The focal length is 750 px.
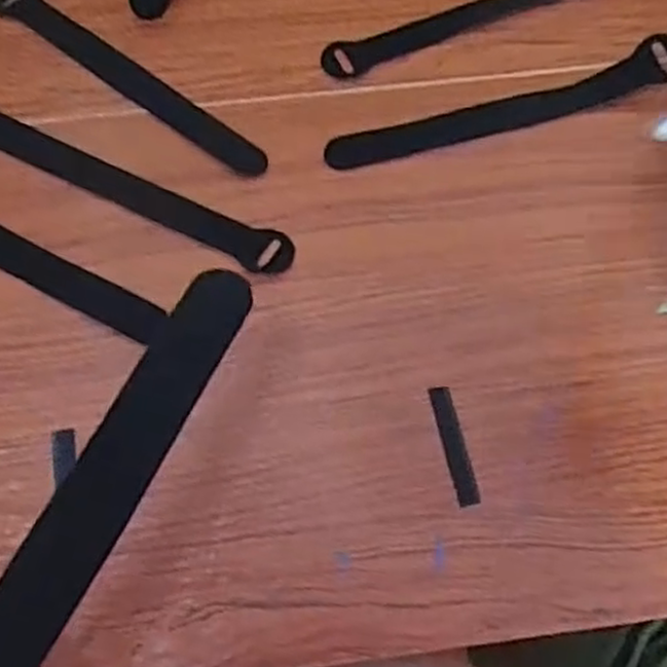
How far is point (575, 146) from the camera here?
40.7 cm

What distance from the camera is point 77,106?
16.49 inches

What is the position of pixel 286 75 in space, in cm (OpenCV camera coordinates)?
(-2.6, -14.4, 42.6)

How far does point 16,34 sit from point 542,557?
403 millimetres

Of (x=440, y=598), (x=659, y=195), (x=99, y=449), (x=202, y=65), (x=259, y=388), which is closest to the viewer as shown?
(x=99, y=449)

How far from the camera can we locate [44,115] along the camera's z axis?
0.415 metres

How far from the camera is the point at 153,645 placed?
294mm

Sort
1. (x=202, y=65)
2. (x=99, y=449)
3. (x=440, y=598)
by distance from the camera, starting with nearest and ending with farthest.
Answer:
(x=99, y=449) → (x=440, y=598) → (x=202, y=65)

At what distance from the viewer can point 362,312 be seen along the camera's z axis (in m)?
0.360

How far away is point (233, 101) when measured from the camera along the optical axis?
416 mm

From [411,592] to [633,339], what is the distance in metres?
0.159

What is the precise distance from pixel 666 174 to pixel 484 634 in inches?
9.77

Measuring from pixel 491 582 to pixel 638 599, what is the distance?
0.201ft

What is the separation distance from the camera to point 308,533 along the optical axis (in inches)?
12.48

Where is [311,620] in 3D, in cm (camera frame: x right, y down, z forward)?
(-0.9, 11.6, 30.2)

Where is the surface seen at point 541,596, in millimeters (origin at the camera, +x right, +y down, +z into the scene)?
(85, 108, 306)

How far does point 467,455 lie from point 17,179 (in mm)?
266

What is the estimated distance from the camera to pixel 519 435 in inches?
13.22

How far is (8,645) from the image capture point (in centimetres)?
18.9

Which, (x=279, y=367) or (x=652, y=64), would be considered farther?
(x=652, y=64)

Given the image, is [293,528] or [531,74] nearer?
[293,528]

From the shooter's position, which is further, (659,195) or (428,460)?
(659,195)

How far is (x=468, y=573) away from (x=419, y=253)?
0.513 ft
